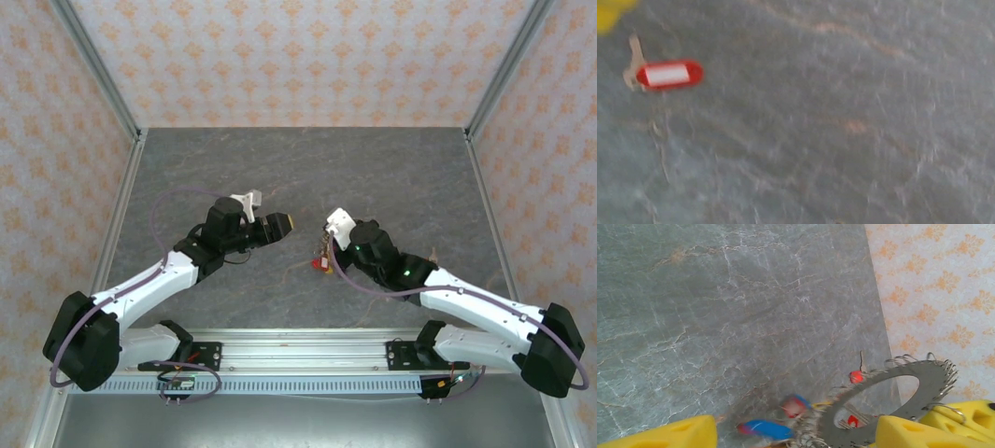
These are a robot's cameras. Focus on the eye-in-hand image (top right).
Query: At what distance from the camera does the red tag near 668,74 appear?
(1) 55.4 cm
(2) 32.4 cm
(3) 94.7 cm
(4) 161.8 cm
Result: (2)
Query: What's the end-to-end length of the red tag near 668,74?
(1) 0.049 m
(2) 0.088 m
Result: (1)
